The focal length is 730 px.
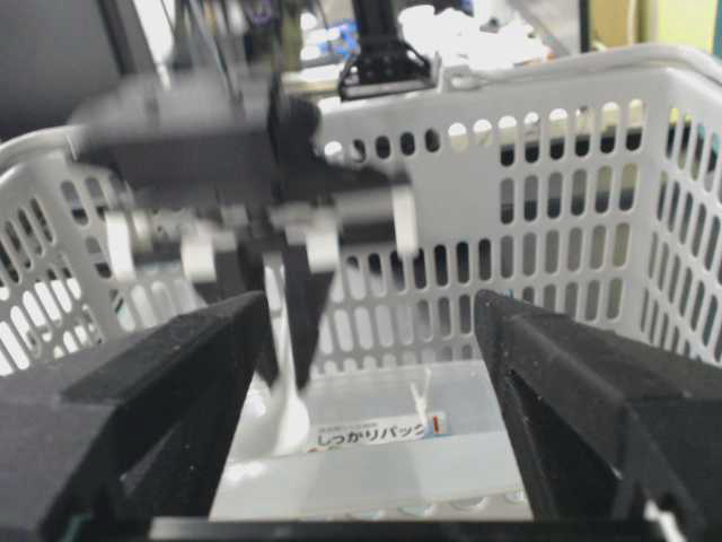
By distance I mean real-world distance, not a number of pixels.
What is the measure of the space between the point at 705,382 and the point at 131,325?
44.9cm

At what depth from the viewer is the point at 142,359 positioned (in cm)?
10.4

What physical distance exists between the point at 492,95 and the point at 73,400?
0.356 m

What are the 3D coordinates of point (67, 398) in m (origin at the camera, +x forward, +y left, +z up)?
(0.087, 0.035, -0.014)

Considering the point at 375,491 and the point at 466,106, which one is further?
the point at 466,106

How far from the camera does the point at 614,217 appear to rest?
0.437m

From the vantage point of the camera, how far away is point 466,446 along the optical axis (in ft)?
0.659

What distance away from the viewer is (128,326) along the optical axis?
49.3 centimetres

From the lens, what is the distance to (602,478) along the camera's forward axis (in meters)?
0.117

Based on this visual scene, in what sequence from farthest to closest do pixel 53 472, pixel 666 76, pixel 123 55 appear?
1. pixel 123 55
2. pixel 666 76
3. pixel 53 472

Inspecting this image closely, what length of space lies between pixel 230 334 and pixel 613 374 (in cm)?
6.5

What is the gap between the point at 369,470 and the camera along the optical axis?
19.7 cm

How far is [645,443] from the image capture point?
0.079 m

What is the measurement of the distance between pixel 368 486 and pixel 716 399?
0.402 ft

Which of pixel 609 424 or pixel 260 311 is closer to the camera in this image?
pixel 609 424

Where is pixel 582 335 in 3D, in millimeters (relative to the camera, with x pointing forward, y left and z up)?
(114, -35, -8)

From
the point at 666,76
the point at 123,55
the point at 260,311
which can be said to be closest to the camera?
the point at 260,311

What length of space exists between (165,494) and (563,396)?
0.064 metres

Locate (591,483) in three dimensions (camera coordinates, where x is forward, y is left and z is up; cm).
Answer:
(11.7, -3.8, -3.2)

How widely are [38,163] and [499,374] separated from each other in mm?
347

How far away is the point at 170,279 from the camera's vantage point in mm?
466

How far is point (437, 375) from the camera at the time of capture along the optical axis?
0.440 m
